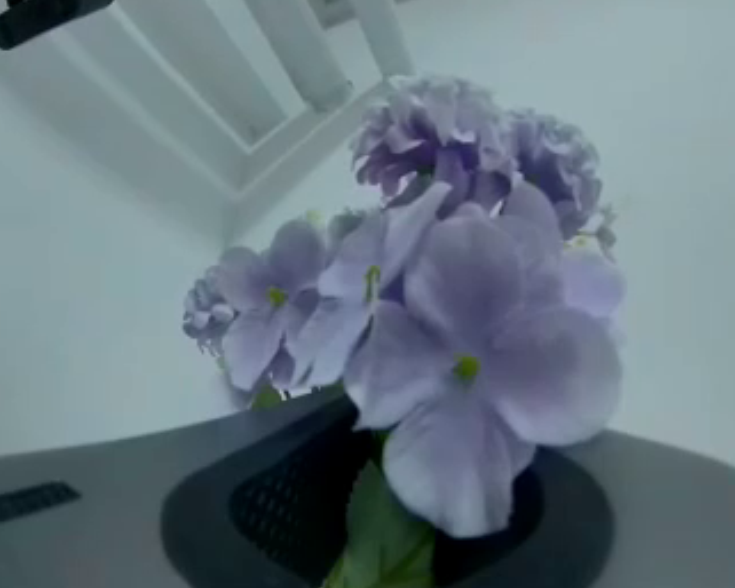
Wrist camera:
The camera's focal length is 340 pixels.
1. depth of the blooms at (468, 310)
7.9 cm.
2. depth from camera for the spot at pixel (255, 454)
7.5 cm.
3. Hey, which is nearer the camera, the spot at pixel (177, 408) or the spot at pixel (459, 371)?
The spot at pixel (459, 371).
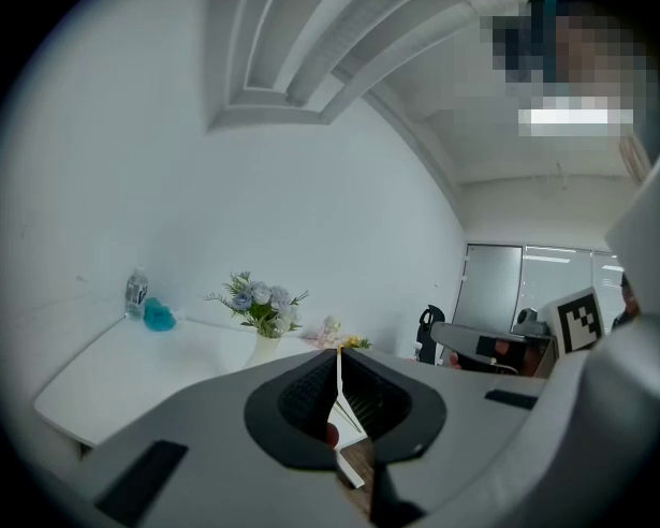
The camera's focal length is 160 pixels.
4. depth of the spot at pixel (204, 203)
57.2 cm.
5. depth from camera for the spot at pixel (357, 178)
96.3 cm.
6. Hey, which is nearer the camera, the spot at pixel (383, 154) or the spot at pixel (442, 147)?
The spot at pixel (383, 154).
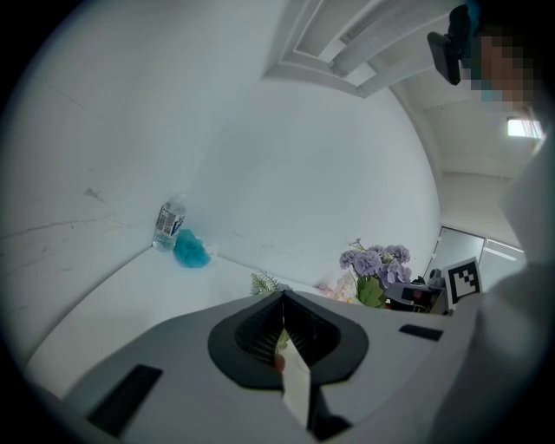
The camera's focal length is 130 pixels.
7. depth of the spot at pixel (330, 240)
69.1 cm.
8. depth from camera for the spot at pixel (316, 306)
7.6 cm.
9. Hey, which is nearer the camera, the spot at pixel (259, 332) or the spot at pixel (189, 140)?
The spot at pixel (259, 332).
